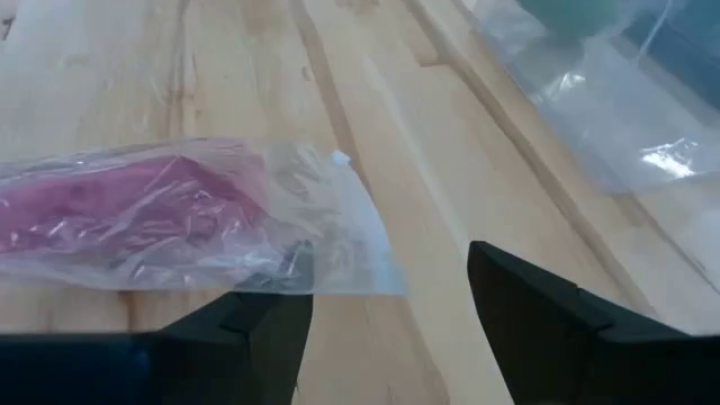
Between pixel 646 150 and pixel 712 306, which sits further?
pixel 646 150

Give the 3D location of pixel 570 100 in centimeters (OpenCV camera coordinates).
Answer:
(16.9, -7.9, 28.6)

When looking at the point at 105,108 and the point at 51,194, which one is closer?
the point at 51,194

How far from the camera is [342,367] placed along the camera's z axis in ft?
0.525

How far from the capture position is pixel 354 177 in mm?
220

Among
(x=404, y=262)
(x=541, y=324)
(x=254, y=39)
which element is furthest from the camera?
(x=254, y=39)

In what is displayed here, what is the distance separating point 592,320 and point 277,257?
0.481 ft

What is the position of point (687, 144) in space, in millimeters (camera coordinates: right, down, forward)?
(246, -42, 269)

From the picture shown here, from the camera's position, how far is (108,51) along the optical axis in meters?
0.276

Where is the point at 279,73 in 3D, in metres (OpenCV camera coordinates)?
(-0.060, -0.097, 0.277)

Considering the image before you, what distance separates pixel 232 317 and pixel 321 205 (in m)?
0.142

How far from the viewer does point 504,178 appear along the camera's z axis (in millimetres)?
233

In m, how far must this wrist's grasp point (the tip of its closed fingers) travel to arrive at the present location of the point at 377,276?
0.079

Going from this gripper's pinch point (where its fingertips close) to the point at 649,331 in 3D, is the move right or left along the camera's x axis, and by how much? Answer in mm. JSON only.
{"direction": "right", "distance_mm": 36}

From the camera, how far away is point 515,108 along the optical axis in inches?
10.84

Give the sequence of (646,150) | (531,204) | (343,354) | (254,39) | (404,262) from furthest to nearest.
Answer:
(254,39) > (646,150) > (531,204) > (404,262) > (343,354)

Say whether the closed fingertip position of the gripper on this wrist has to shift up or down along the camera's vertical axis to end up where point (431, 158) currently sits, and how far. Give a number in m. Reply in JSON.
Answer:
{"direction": "up", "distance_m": 0.046}

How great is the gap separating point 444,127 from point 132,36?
0.257 metres

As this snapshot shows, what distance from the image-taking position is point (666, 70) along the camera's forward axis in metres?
0.325

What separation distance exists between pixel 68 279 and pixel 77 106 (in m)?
0.131

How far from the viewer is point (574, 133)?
0.264 meters

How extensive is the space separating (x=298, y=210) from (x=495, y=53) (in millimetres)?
235

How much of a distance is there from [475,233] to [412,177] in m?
0.051

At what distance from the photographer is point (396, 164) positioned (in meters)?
0.232

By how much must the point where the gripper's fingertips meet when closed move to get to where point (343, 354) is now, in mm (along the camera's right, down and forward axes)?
(-17, 51, 54)

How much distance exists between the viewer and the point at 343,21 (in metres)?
0.327
